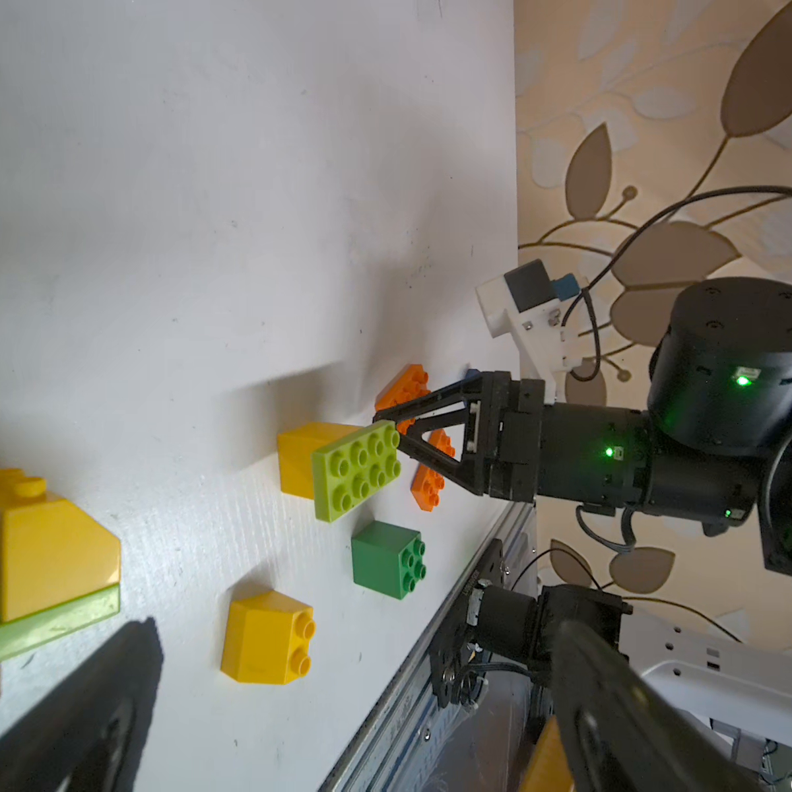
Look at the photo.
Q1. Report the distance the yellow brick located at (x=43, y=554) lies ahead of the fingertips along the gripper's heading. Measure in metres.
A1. 0.029 metres

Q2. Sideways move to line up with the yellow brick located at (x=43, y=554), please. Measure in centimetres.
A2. left 8.7 centimetres

